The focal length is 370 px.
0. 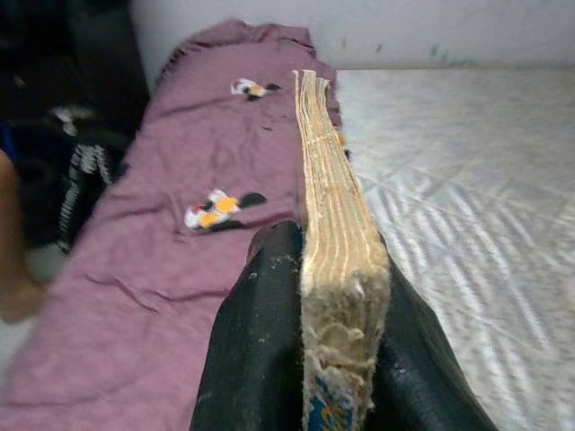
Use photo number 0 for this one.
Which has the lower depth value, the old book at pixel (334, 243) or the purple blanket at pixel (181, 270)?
Looks like the old book.
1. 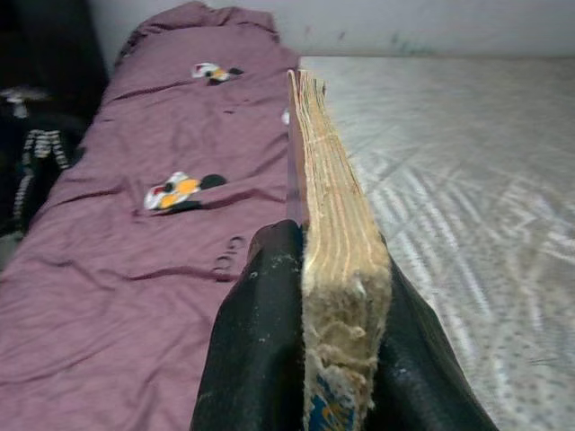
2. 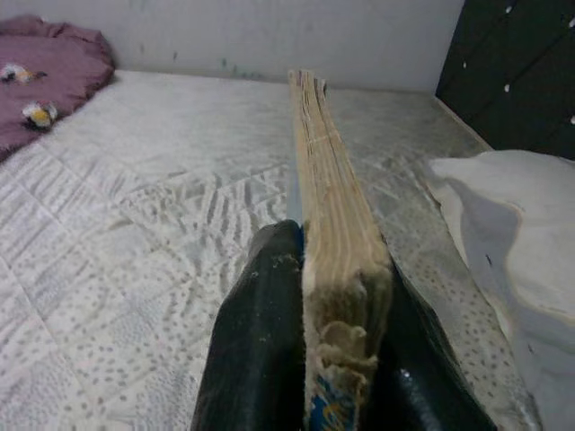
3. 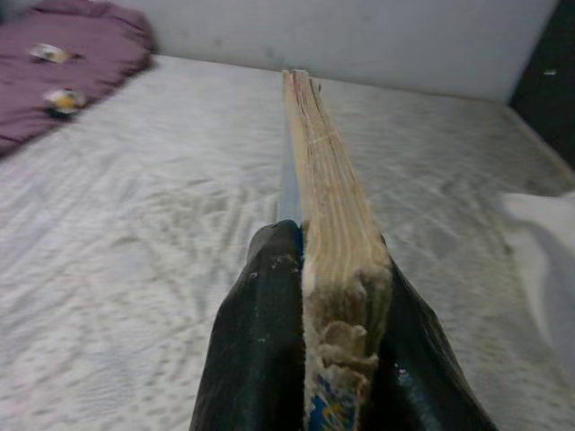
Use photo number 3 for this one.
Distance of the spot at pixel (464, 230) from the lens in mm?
Close to 686 millimetres.
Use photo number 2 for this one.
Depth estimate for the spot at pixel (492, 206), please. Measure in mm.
About 625 millimetres from the camera.
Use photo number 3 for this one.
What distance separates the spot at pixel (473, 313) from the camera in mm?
Depth: 534 millimetres.
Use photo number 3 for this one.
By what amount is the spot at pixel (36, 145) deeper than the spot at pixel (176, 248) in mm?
Just about 194 millimetres.
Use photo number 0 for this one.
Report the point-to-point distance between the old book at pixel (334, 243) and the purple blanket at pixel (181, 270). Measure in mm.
The distance is about 508 millimetres.
